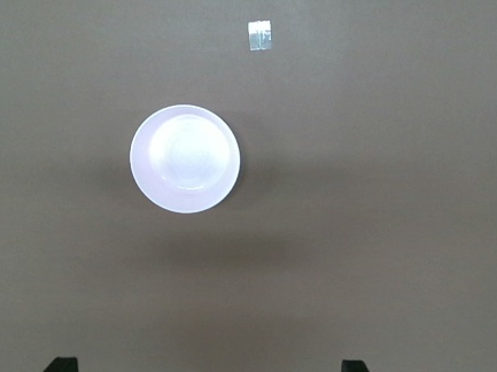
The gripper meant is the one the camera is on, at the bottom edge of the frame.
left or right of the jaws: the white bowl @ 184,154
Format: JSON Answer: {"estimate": "left"}
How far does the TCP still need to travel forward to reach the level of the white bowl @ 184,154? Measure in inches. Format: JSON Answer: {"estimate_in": 14.3}
